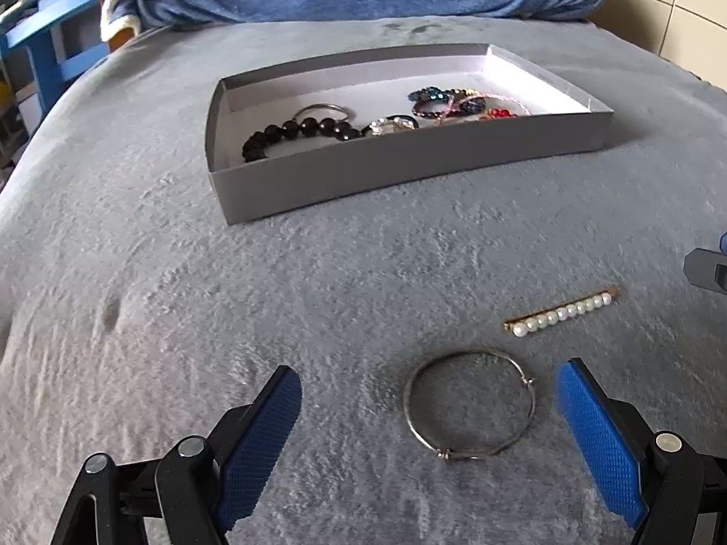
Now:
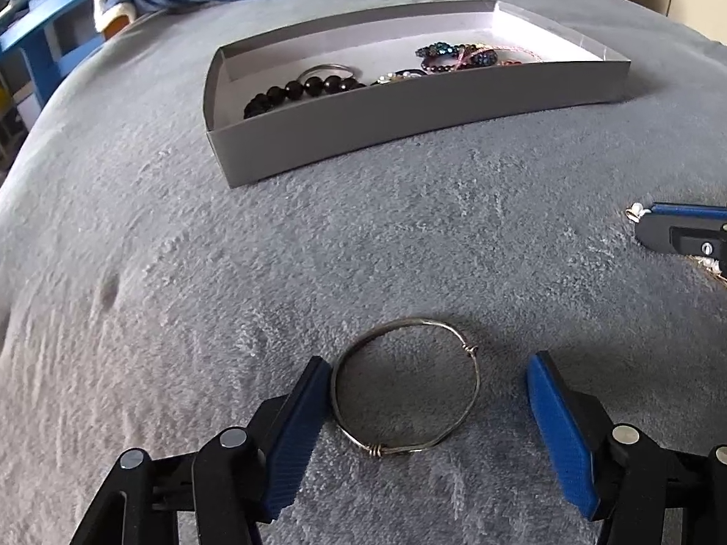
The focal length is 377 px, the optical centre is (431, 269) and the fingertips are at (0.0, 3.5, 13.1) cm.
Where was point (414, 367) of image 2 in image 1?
[391, 403]
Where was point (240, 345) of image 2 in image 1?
[233, 374]
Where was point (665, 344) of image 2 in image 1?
[622, 389]
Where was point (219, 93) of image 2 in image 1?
[219, 125]
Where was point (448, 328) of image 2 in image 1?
[423, 369]
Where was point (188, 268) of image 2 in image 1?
[187, 300]
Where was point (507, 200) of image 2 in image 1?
[483, 252]
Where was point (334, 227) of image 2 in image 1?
[322, 270]
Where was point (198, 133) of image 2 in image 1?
[198, 164]
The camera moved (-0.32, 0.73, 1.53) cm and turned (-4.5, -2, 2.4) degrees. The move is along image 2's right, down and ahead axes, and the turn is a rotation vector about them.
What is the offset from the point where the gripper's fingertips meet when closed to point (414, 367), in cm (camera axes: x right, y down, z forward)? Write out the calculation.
Match in image 1: (391, 403)
Lens distortion: small
Corrected for the turn = (391, 403) rotated by (4.5, 2, -2.4) degrees = (410, 371)
Disparity in x = 410 - 414 = -4 px, too small to triangulate
Depth ≈ 11.9 cm
Right of the camera = (x - centre x) · depth / focal length = (414 - 431) · 11.9 / 377 = -0.5 cm
Down from the camera = (y - centre y) · depth / focal length = (367 - 269) · 11.9 / 377 = 3.1 cm
Offset = (right, down, depth) - fingertips = (-0.5, 3.1, 11.9) - (0.0, 3.5, 13.1) = (-0.5, -0.4, -1.2) cm
Is that point where the fingertips would close? yes
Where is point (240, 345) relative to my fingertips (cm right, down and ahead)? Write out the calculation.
Match in image 1: (233, 374)
Lens distortion: too large to triangulate
Depth ≈ 12.1 cm
Right of the camera ≈ -6.8 cm
Down from the camera ≈ 2.7 cm
Offset = (right, down, depth) - fingertips = (-6.8, 2.7, 12.1) - (0.0, 3.5, 13.1) = (-6.8, -0.8, -1.0) cm
Is that point where the fingertips would close? no
